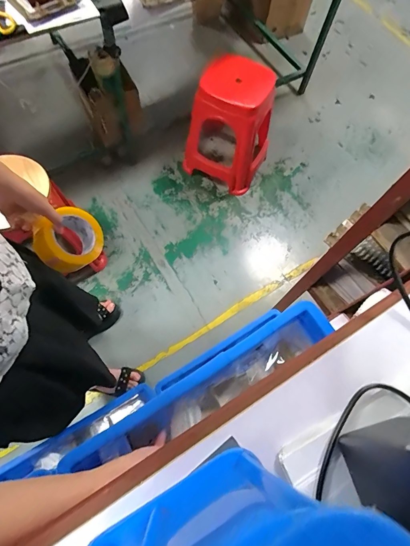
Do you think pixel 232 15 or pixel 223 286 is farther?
pixel 232 15

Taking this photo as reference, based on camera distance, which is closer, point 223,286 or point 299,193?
point 223,286

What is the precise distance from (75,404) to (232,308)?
0.759m

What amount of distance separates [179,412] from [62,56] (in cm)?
219.1

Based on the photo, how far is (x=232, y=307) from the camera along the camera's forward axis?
4.439ft

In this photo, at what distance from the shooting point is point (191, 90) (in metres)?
2.031

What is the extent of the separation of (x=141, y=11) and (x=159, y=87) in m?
0.496

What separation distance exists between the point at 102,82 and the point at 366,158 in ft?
4.640

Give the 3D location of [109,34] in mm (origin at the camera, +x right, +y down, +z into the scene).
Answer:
(-316, -794, 1056)

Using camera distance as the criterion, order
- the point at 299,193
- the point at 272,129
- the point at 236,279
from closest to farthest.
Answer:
the point at 236,279 < the point at 299,193 < the point at 272,129

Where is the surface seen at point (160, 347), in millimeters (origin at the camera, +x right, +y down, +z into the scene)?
(-178, 298, 1264)

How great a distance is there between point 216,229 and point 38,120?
126.9 centimetres

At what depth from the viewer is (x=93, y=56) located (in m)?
1.112

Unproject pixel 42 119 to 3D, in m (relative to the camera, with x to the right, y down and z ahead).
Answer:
(-0.944, -0.891, 1.845)

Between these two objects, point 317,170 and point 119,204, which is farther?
point 317,170

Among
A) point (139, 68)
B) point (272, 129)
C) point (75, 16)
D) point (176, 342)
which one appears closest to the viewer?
point (75, 16)

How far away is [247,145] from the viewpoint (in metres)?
1.340

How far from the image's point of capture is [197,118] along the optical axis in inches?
52.29

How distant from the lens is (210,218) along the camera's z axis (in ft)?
4.981

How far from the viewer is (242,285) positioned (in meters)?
1.400

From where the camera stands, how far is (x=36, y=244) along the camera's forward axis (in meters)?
0.543

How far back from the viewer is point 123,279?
4.518 ft

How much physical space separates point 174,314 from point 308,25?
2.246 m
